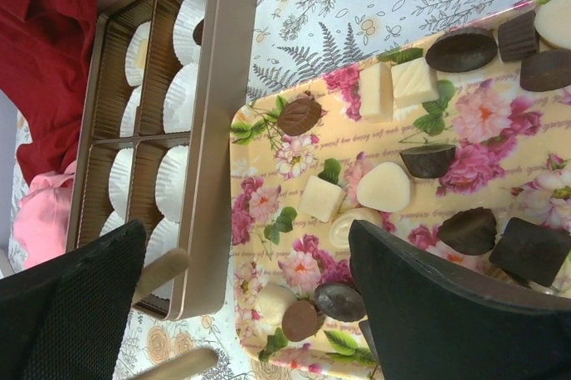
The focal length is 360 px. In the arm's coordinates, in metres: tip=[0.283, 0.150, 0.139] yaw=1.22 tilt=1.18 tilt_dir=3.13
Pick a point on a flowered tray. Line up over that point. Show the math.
Flowered tray: pixel (522, 172)
Going straight down, the gripper lands at: (369, 237)
Error right in the image: about 0.090 m
Error up in the image: about 0.033 m
Image right, in the arm's axes = (cos(yaw), sin(yaw)) = (cos(1.22), sin(1.22)) = (0.344, 0.939)
Image up, in the arm's axes = (-sin(yaw), cos(yaw)) = (-0.939, 0.344)
Move = error right * image right + error up * image up = 0.090 * (0.344, 0.939) + 0.033 * (-0.939, 0.344) = (0.000, 0.096) m
Target = tip + move = (0.283, 0.150) + (0.000, 0.096) = (0.283, 0.246) m
Length of the move = sqrt(0.000^2 + 0.096^2) = 0.096 m
Lined up already (within 0.02 m)? 0.096 >= 0.02, so no
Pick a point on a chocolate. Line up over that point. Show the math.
Chocolate: pixel (532, 249)
Going straight down, the gripper lands at: (369, 237)
Error right in the image: about 0.090 m
Error up in the image: about -0.008 m
Image right, in the arm's axes = (cos(yaw), sin(yaw)) = (cos(1.22), sin(1.22)) = (0.344, 0.939)
Image up, in the arm's axes = (-sin(yaw), cos(yaw)) = (-0.939, 0.344)
Move = error right * image right + error up * image up = 0.090 * (0.344, 0.939) + (-0.008) * (-0.939, 0.344) = (0.038, 0.082) m
Target = tip + move = (0.283, 0.150) + (0.038, 0.082) = (0.321, 0.232) m
Length of the move = sqrt(0.038^2 + 0.082^2) = 0.090 m
Lined up already (within 0.02 m)? 0.090 >= 0.02, so no
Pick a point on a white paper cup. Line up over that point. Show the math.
White paper cup: pixel (136, 54)
Going straight down, the gripper lands at: (369, 237)
Error right in the image: about -0.267 m
Error up in the image: about 0.230 m
Image right, in the arm's axes = (cos(yaw), sin(yaw)) = (cos(1.22), sin(1.22)) = (0.344, 0.939)
Image up, in the arm's axes = (-sin(yaw), cos(yaw)) = (-0.939, 0.344)
Move = error right * image right + error up * image up = -0.267 * (0.344, 0.939) + 0.230 * (-0.939, 0.344) = (-0.308, -0.172) m
Target = tip + move = (0.283, 0.150) + (-0.308, -0.172) = (-0.025, -0.022) m
Length of the move = sqrt((-0.308)^2 + (-0.172)^2) = 0.353 m
Lined up already (within 0.02 m)? 0.353 >= 0.02, so no
